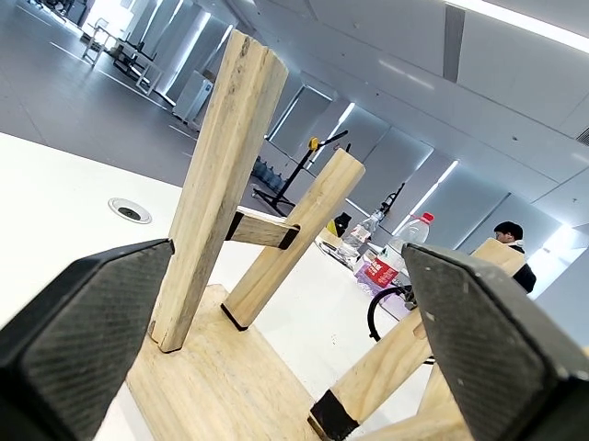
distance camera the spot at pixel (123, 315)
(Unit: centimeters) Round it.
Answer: about 7cm
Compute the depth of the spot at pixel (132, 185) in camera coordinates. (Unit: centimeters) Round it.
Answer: about 48cm
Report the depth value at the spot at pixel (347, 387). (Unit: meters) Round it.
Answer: about 0.26m
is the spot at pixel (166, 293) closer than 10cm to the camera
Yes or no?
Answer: no
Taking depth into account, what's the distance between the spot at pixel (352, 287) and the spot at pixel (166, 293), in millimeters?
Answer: about 696mm
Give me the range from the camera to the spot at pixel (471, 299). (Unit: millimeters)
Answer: about 62mm
